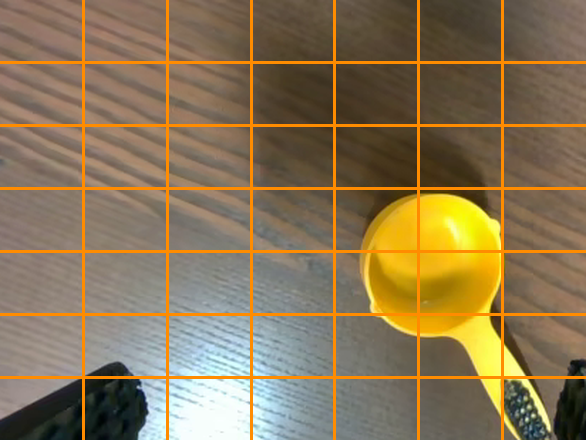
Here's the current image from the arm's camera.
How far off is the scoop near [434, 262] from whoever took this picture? About 225 mm
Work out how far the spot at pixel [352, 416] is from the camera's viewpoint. About 230 mm
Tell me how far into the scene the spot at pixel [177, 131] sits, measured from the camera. About 233 mm
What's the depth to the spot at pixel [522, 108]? About 228 mm
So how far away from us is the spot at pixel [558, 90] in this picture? About 228 mm
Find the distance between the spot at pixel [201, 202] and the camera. About 233 mm
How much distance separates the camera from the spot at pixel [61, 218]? About 235 mm
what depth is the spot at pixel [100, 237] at About 234 mm
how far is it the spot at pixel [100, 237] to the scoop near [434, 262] About 163 mm
